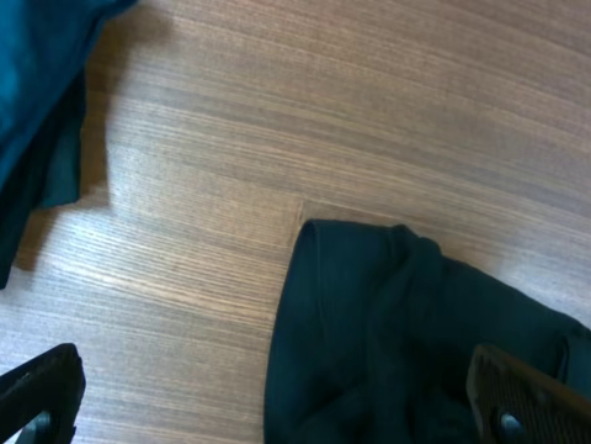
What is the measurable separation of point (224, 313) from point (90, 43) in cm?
20.0

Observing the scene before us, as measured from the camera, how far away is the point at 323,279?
29.5cm

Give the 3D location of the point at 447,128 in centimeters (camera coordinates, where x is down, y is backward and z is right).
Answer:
(-7.4, -32.4, 12.1)

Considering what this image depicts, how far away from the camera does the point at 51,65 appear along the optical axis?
221mm

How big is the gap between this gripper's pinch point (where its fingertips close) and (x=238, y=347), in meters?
0.206

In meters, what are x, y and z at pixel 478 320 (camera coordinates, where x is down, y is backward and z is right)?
(0.076, -0.316, 0.142)

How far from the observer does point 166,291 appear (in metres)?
0.283

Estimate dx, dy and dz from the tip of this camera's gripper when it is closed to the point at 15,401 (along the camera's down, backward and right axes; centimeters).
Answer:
(-0.2, 2.6, -4.6)

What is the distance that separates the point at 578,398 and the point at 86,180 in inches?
11.48

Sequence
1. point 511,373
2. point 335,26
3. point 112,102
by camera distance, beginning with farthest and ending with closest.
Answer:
point 335,26, point 112,102, point 511,373

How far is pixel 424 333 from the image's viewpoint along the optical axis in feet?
1.020

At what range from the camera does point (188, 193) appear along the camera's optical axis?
0.288 metres

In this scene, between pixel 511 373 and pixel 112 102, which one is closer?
pixel 511 373

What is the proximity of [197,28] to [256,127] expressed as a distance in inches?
3.37

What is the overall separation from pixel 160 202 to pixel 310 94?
139 mm

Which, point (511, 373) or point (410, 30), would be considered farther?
point (410, 30)

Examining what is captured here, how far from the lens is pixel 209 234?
290 millimetres

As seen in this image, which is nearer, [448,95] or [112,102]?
[112,102]

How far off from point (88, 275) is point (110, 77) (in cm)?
14.3

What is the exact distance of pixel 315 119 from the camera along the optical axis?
30.7cm

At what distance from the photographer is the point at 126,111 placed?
0.283 m

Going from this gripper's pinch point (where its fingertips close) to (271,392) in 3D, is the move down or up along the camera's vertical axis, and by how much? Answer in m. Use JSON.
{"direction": "down", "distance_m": 0.090}

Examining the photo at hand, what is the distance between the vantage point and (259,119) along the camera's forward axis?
299 mm

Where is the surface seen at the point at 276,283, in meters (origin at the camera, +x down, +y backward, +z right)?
(0.045, -0.296, -0.015)

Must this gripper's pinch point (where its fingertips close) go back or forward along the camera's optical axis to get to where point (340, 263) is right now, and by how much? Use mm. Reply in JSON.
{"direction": "forward", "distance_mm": 201}

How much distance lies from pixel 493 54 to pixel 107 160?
1.036ft

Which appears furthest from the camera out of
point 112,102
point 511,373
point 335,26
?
point 335,26
